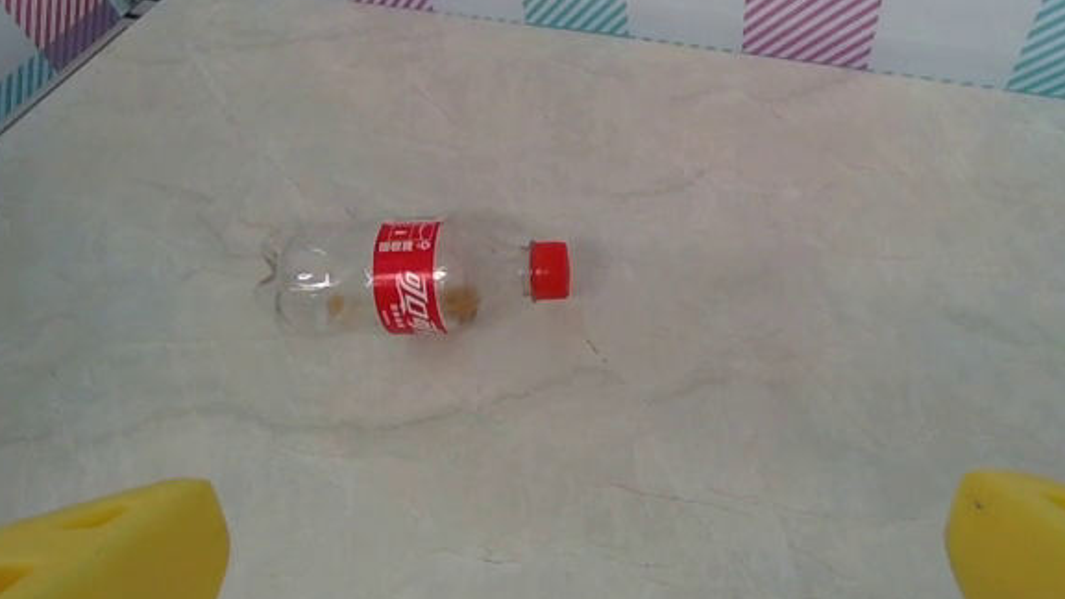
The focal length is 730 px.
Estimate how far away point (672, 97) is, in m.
0.493
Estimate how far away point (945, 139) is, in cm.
43.9
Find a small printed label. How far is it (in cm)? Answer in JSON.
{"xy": [405, 244], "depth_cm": 35.8}
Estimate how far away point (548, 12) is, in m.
0.568
